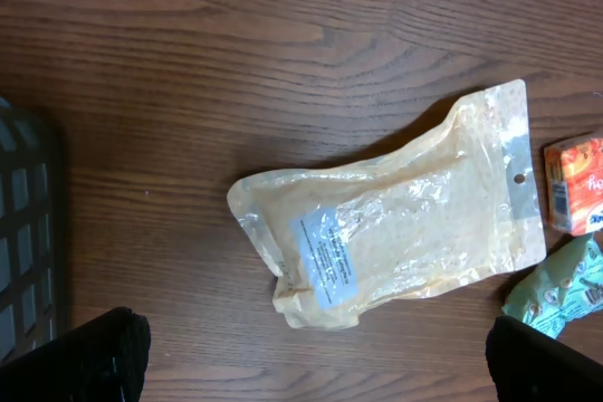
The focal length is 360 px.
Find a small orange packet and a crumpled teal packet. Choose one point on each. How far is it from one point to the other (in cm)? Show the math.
Small orange packet: pixel (589, 183), depth ≈ 28.3 cm
Crumpled teal packet: pixel (563, 292), depth ≈ 29.6 cm
Gap in the image plane ≈ 8.9 cm
Depth gap = 29.6 - 28.3 = 1.3 cm
Straight-line distance = √(gap in the image plane² + depth gap²) = √(8.9² + 1.3²) = 9.0 cm
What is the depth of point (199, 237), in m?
0.285
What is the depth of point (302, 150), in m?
0.279
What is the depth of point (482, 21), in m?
0.273
